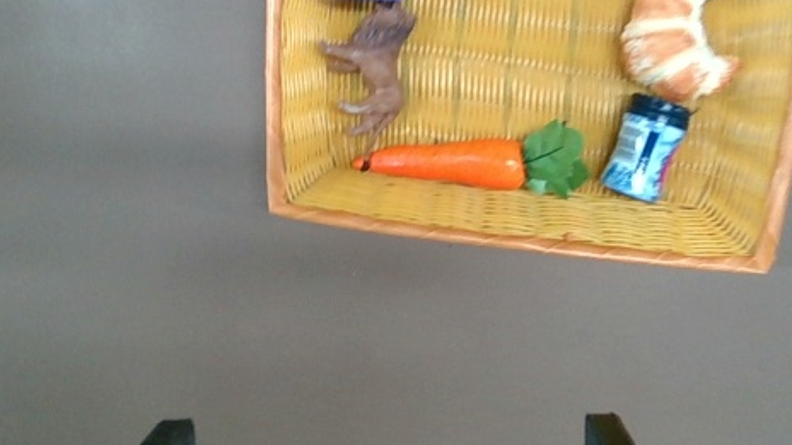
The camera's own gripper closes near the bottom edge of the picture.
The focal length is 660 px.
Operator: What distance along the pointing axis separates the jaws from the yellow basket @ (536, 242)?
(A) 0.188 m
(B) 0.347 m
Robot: B
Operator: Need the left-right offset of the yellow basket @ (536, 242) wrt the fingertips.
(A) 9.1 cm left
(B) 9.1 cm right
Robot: B
